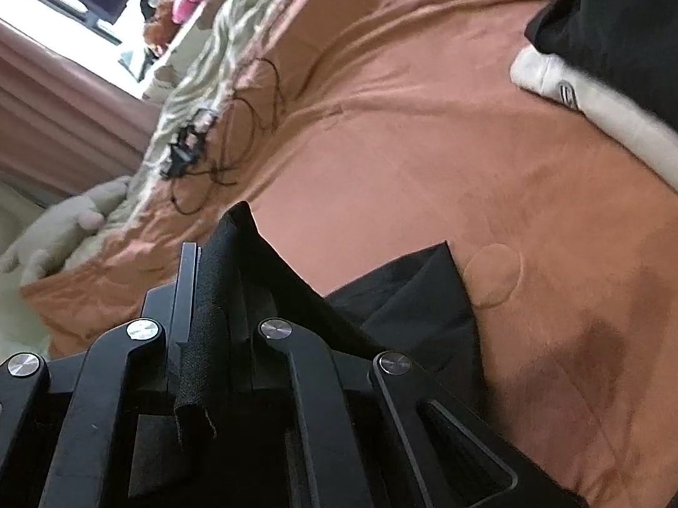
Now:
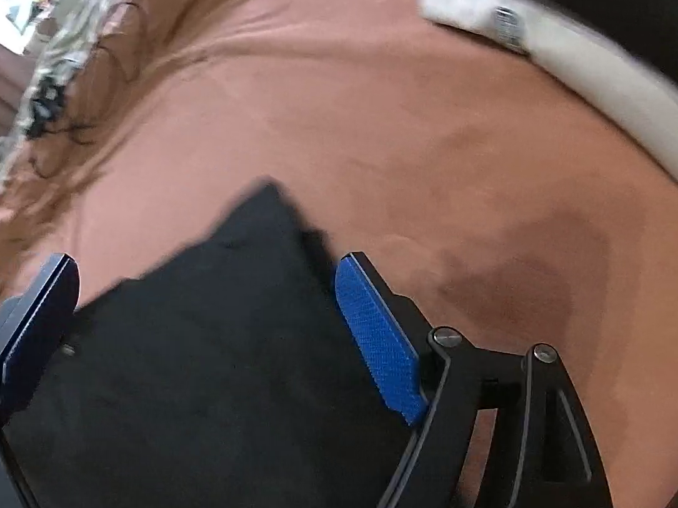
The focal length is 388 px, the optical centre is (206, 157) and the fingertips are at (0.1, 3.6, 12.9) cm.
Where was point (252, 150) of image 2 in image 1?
[391, 190]
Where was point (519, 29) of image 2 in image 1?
[574, 96]
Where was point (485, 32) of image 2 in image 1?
[553, 96]
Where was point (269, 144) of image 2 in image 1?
[403, 186]
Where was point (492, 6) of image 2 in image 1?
[557, 78]
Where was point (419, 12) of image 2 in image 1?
[509, 78]
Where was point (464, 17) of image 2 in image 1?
[539, 85]
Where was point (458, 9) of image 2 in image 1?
[535, 78]
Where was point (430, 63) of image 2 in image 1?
[517, 120]
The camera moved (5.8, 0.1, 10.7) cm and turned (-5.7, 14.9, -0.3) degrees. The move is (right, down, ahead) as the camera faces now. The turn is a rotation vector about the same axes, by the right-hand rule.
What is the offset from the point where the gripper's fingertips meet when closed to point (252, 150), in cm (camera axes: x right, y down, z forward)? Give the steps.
Same point in image 1: (391, 190)
Lens distortion: too large to triangulate
Depth: about 34.9 cm
Right of the camera = (x - centre x) * depth / focal length = (252 - 206) * 34.9 / 388 = 4.1 cm
Down from the camera = (y - centre y) * depth / focal length = (150 - 157) * 34.9 / 388 = -0.6 cm
Offset = (right, down, depth) - fingertips = (4.1, -0.6, 34.9) - (0.1, 3.6, 12.9) = (4.0, -4.2, 22.0) cm
Would closing now pinch that exact spot? no
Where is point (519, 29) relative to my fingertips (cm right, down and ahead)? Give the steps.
Same point in image 1: (574, 96)
Lens distortion: too large to triangulate
Depth: about 15.6 cm
Right of the camera: about 17.7 cm
Down from the camera: about -7.2 cm
Offset = (right, down, depth) - fingertips = (17.7, -7.2, 15.6) - (0.1, 3.6, 12.9) = (17.6, -10.8, 2.7) cm
Would closing now pinch that exact spot? no
